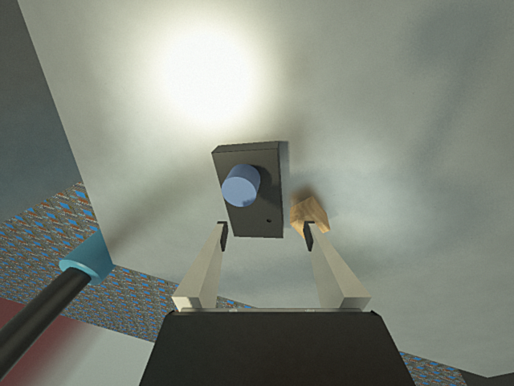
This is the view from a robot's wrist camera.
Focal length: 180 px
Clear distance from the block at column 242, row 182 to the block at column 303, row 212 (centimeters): 1
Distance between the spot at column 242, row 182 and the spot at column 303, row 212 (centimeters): 8
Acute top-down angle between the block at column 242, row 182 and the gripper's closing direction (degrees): 83
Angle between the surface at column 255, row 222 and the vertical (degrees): 90
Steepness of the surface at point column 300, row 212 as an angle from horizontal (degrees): 90
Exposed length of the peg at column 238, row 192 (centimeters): 3
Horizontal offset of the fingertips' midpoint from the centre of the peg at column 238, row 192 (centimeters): 3
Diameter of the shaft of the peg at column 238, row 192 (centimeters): 3
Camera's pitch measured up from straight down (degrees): 35
